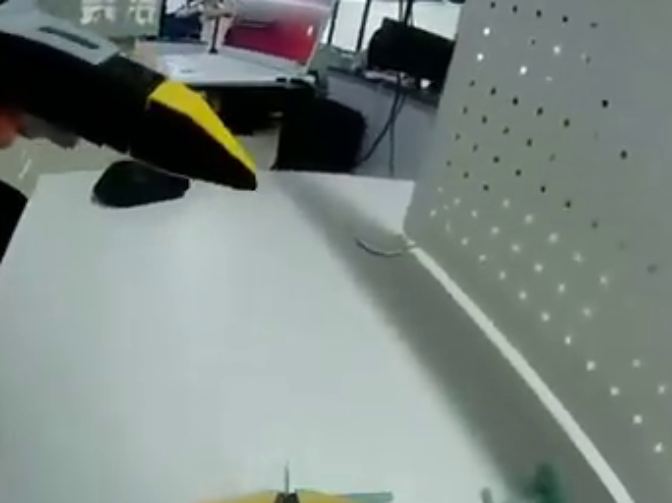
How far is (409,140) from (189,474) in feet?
7.373

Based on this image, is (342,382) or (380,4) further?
(380,4)

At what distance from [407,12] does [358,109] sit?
2.630 m

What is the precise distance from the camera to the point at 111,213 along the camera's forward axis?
35.6 centimetres

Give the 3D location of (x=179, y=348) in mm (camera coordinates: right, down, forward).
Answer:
(-94, 58, 233)

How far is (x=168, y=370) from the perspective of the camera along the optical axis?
21.6 centimetres

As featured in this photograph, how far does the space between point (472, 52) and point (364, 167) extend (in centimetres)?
215.3

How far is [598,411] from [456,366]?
0.366 ft

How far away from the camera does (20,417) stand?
0.507 feet

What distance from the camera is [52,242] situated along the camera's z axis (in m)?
0.291

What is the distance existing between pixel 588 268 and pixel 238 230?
295 millimetres

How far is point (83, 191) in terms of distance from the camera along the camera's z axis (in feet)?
1.259

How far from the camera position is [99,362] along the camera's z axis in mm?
205

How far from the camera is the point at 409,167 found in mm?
2275

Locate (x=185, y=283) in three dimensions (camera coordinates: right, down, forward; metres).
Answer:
(-0.109, 0.023, 0.289)

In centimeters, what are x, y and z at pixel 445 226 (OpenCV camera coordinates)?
(10.2, -2.4, 37.8)

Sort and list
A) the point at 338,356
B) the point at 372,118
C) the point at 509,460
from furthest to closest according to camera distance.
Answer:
the point at 372,118 → the point at 338,356 → the point at 509,460

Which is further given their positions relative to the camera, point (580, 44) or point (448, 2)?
point (448, 2)

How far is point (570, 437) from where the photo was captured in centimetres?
24.1

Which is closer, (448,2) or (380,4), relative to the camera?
(448,2)

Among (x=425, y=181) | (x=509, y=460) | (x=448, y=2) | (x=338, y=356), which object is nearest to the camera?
(x=509, y=460)

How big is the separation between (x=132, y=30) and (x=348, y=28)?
2878 millimetres

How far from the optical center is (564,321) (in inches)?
10.30
